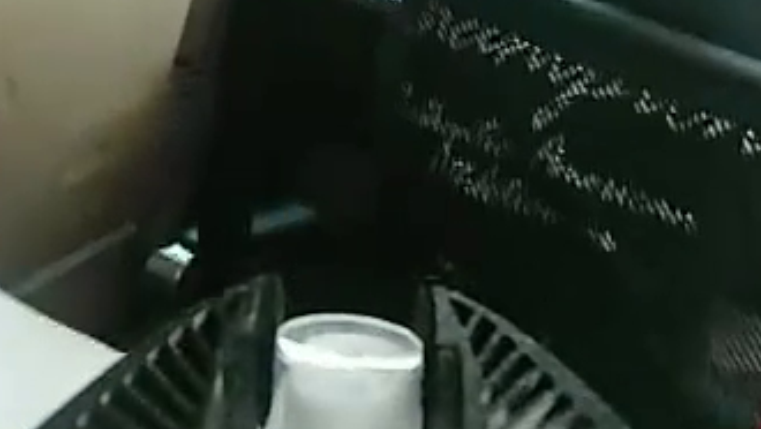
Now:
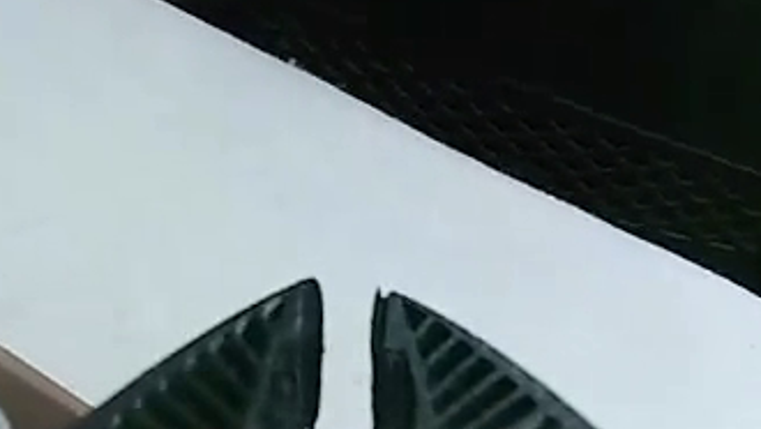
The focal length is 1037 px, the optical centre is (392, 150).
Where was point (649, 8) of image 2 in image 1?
[555, 292]
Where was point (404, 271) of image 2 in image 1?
out of view
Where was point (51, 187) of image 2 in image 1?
out of view
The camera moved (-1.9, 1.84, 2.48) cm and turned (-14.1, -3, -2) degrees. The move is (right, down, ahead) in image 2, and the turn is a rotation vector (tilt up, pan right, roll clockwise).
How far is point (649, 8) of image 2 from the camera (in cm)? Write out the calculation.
Same point in image 1: (555, 292)
Lens distortion: small
With the camera's turn undone = (555, 292) rotated by (14.1, 3, 2) degrees = (610, 42)
Parallax in x = 610 - 649 = -39 px
Pixels from centre = 610 - 392 = 218 px
Depth = (focal length * move right - pixels from centre * move ahead) / parallax = (1037 * (-1.9) - 218 * 2.48) / (-39) = (-1970.3 - 540.64) / (-39) = -2510.94 / (-39) = 64.4 cm
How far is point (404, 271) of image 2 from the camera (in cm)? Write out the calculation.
Same point in image 1: out of view, so can't triangulate
Depth by eye ~ 40.6 cm
